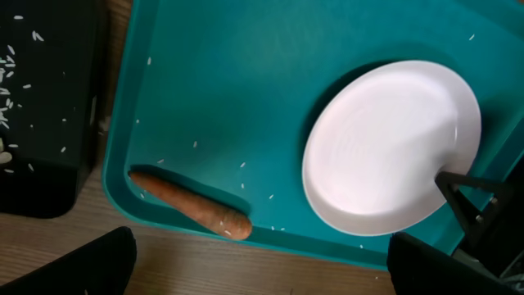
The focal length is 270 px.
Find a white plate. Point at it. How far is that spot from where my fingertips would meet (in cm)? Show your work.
Where the fingertips would meet: pixel (260, 242), depth ~ 9.5 cm
White plate: pixel (395, 132), depth ~ 27.3 cm
Forward = object depth - fingertip depth = 27.3 - 9.5 = 17.8 cm
Right of the fingertips ~ 13.8 cm
Down from the fingertips ~ -5.0 cm
Distance = sqrt(forward**2 + right**2 + down**2) = sqrt(17.8**2 + 13.8**2 + (-5.0)**2) = 23.1 cm
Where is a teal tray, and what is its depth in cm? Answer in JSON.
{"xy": [255, 60], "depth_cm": 22.9}
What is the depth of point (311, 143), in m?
0.26
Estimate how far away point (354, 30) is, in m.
0.23
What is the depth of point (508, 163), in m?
0.30
